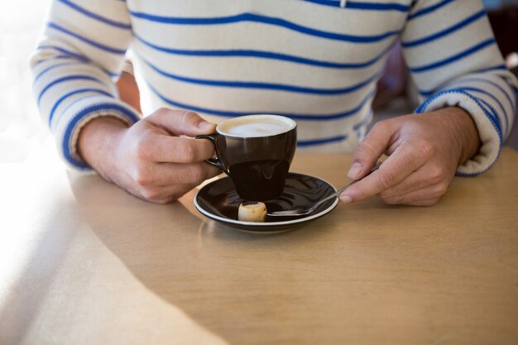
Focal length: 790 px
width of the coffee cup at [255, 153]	8.4 cm
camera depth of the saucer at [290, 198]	82.9 cm
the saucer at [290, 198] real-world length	14.7 cm
